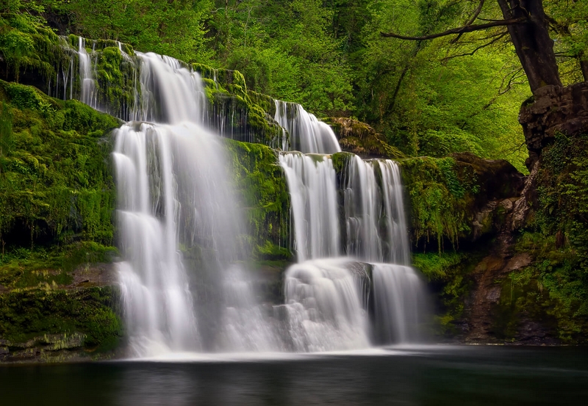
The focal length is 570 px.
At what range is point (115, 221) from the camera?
12.1 metres

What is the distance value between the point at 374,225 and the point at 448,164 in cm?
343

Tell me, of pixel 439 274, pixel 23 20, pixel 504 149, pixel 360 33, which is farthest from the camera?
pixel 360 33

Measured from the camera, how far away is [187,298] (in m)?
12.6

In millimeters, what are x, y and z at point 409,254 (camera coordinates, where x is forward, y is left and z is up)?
(17203, -3480, -1557)

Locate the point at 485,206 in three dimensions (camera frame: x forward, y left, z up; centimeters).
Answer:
(1820, -613, -12)

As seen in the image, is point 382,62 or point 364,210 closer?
point 364,210

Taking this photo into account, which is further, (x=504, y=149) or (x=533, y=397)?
(x=504, y=149)

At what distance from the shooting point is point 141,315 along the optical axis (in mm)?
11547

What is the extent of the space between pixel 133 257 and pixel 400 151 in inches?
623

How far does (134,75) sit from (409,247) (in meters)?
9.71

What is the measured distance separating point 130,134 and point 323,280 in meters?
5.88

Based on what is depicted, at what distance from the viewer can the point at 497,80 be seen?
30828 millimetres

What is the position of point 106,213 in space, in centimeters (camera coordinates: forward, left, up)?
(1203, 397, -22)

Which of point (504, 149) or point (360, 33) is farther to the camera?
point (360, 33)

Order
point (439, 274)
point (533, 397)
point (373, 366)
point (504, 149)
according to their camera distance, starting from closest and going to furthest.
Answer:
point (533, 397)
point (373, 366)
point (439, 274)
point (504, 149)

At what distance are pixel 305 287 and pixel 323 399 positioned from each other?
22.5 ft

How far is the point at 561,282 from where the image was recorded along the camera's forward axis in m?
15.7

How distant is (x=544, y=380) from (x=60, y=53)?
44.8 ft

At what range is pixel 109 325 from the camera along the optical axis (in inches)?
432

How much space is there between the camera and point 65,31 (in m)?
25.7

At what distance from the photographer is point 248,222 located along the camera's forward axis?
49.1 ft

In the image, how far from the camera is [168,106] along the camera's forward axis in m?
17.1
